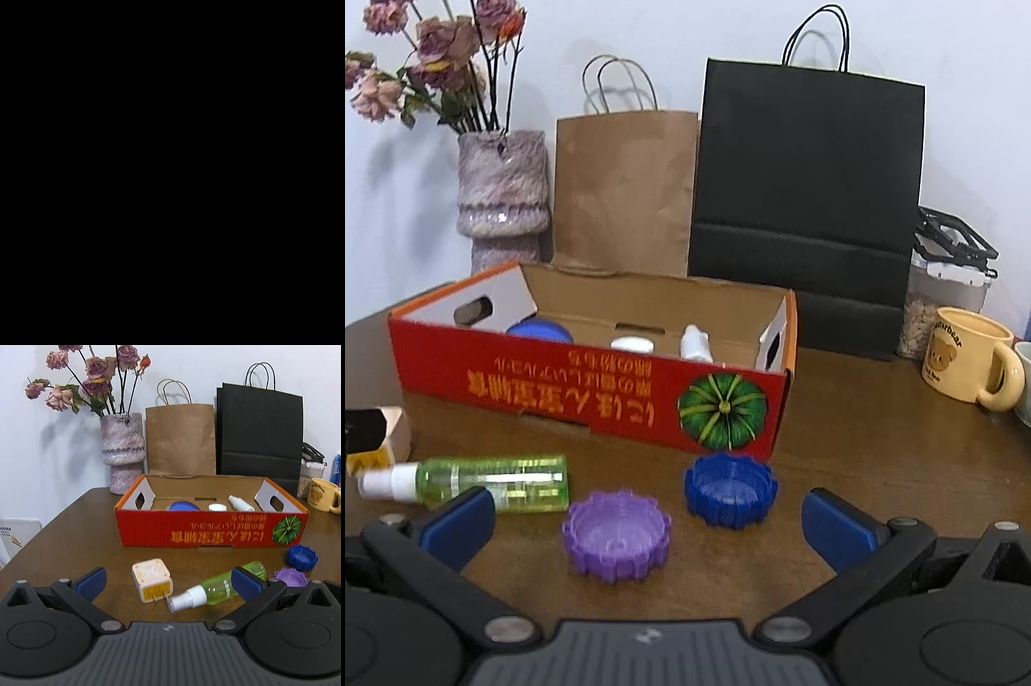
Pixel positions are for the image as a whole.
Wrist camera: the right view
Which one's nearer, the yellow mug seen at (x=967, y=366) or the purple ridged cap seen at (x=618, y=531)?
That's the purple ridged cap.

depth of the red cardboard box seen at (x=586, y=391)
It's about 13 in away.

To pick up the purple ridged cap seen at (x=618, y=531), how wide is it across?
Around 2 in across.

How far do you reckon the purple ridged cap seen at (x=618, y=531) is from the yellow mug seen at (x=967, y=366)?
15 in or so.

